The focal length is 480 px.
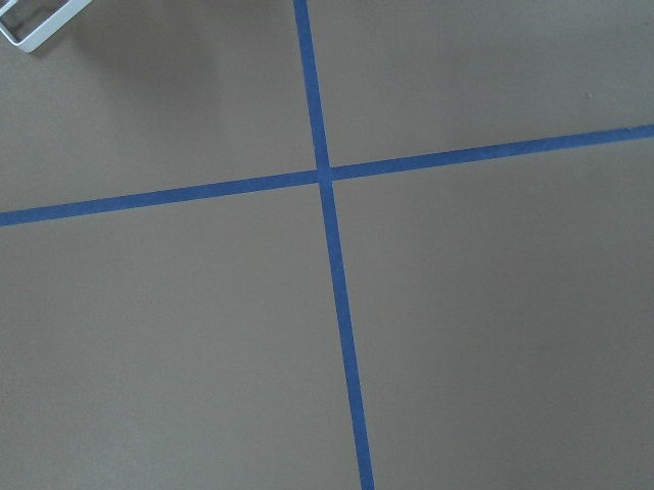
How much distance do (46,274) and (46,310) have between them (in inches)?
1.09

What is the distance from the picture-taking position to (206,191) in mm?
355

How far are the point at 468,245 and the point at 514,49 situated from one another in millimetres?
151

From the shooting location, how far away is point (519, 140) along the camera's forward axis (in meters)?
0.358

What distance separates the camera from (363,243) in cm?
35.8

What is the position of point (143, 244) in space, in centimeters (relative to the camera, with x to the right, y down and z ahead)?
(-13.7, -0.3, 35.5)

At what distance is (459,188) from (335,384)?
175 millimetres

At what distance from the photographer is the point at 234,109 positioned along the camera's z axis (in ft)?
1.160

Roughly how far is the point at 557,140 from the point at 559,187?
0.035m

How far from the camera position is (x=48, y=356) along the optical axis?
1.169 feet

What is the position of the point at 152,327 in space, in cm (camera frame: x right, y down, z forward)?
(-13.1, 6.0, 35.7)

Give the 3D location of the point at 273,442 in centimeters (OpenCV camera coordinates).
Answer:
(-4.1, 14.8, 36.1)

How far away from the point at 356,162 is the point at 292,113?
0.196 ft

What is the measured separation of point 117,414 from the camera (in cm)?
35.9

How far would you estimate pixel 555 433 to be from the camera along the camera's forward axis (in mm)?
365

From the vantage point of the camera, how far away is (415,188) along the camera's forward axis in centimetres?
35.8

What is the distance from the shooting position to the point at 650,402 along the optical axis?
1.201 feet

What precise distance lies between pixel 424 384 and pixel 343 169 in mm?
174
